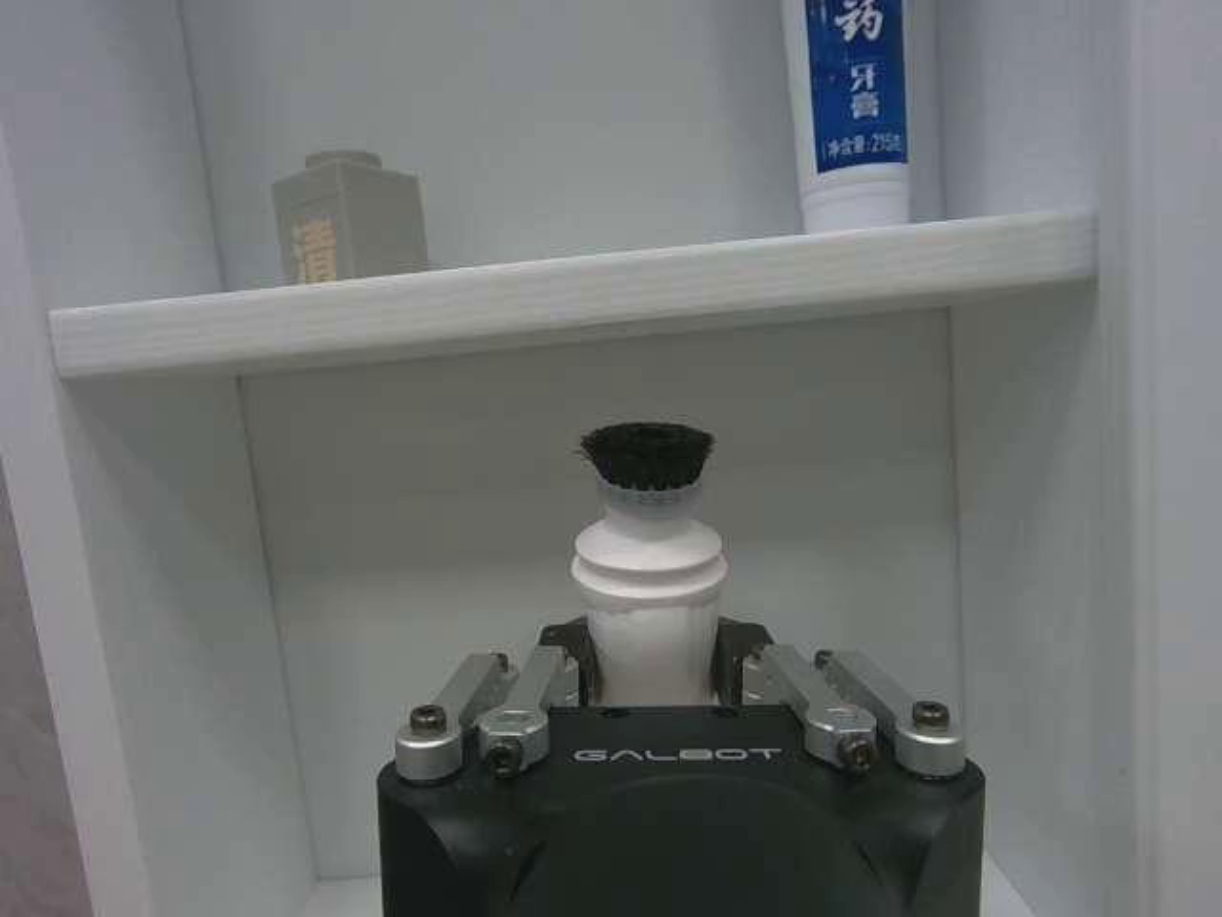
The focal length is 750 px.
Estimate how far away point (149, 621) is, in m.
0.208
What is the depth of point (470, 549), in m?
0.289
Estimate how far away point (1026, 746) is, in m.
0.248
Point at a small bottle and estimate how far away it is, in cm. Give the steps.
Pixel: (842, 42)
Endpoints: (795, 116), (906, 112)
Apparent span = √((906 − 795)² + (116 − 112)²) = 111 px
True span ≈ 3.3 cm
Distance from the camera = focal length × true span / apparent span = 750 × 3.3 / 111 = 22.3 cm
